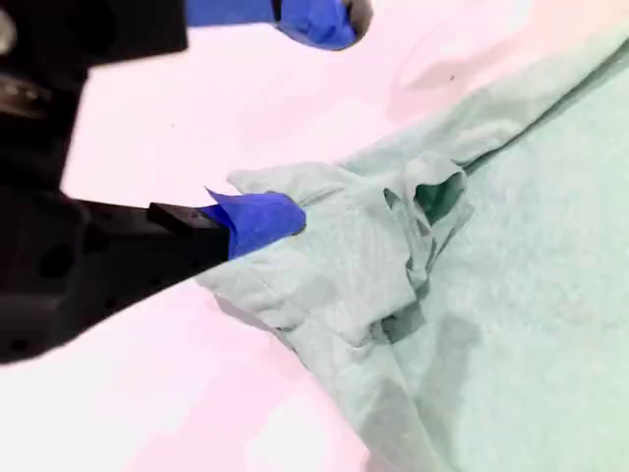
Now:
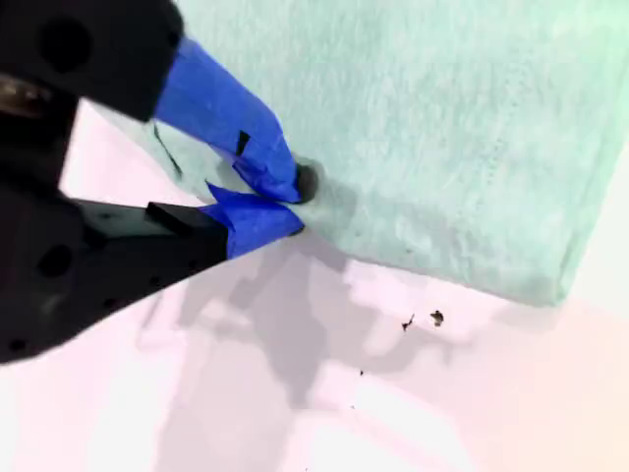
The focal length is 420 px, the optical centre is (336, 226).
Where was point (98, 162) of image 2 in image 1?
[334, 423]
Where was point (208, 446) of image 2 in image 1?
out of view
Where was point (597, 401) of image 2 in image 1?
out of view
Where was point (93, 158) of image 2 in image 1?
[328, 417]
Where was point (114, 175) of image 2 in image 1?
[356, 442]
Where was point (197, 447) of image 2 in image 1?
out of view
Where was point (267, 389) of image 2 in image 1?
out of view
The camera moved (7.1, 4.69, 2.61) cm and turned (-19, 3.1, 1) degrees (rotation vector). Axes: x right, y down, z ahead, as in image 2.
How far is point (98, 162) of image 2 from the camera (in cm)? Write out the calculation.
In image 1: (334, 423)
Lens distortion: too large to triangulate
Depth by eye ≈ 14.4 cm
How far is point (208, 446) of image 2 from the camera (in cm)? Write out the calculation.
In image 1: out of view, so can't triangulate
Depth by eye ≈ 10.8 cm
